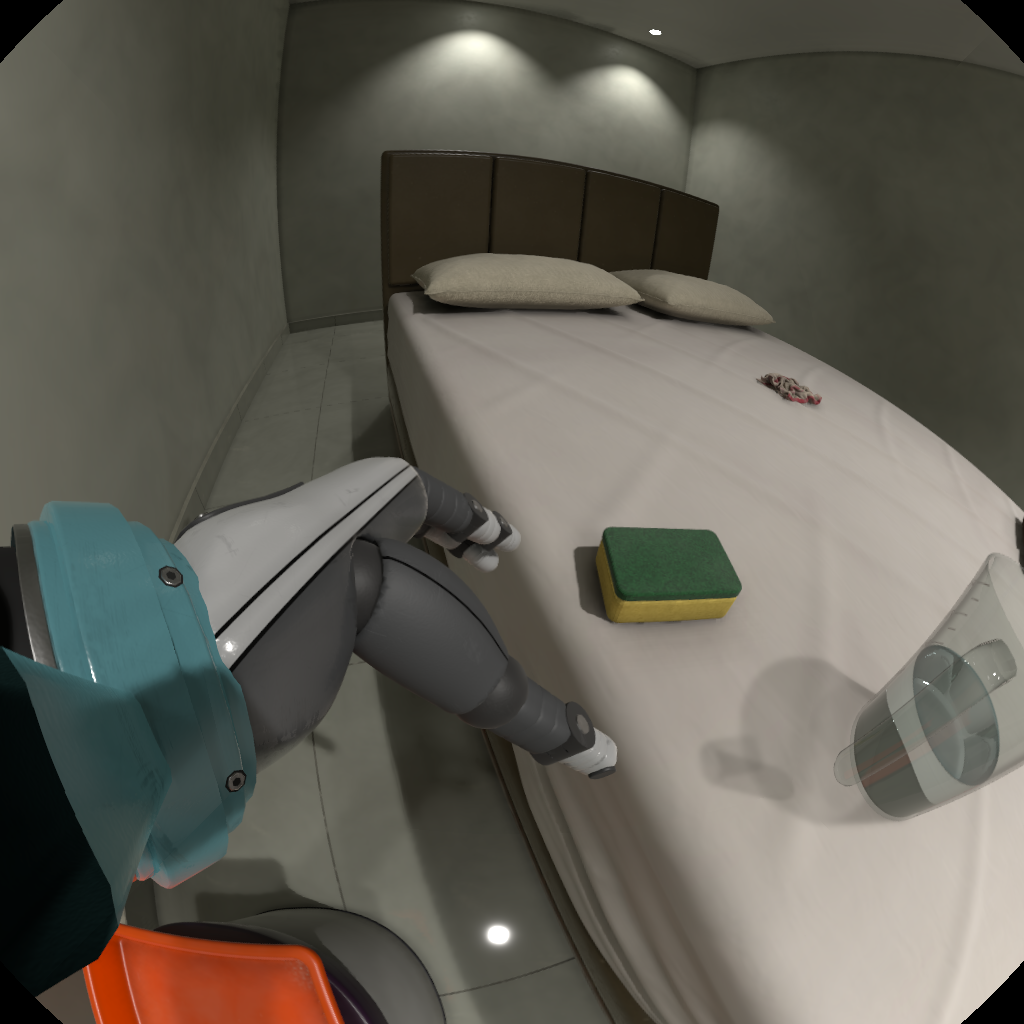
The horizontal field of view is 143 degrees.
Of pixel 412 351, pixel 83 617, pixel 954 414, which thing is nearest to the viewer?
pixel 83 617

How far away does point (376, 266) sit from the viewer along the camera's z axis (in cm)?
247.7

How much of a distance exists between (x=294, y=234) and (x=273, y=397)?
153.3cm

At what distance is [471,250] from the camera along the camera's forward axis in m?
1.23

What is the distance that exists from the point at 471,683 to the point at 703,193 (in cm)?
406.1

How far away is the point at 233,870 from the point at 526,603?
65.4 cm

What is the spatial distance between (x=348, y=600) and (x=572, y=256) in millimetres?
1636

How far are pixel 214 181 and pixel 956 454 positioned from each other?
266.0 cm

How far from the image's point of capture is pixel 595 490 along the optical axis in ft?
1.26

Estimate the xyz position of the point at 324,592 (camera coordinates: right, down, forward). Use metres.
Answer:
(-0.032, 0.014, 0.065)

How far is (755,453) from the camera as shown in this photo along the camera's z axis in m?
0.48

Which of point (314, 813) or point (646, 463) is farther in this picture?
point (314, 813)

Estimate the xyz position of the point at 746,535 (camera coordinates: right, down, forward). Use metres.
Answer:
(0.222, 0.022, 0.344)

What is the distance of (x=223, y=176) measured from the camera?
95.9cm

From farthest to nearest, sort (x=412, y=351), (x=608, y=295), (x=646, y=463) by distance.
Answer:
(x=608, y=295) > (x=412, y=351) > (x=646, y=463)

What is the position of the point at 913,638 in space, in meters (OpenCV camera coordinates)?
(0.378, 0.119, 0.240)

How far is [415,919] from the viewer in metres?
0.36

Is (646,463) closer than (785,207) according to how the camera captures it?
Yes

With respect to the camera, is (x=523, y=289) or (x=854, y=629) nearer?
(x=854, y=629)

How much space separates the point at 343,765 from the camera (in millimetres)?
539

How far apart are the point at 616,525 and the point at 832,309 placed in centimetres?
287.9

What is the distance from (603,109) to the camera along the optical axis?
6.783 feet

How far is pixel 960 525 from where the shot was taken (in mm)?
395
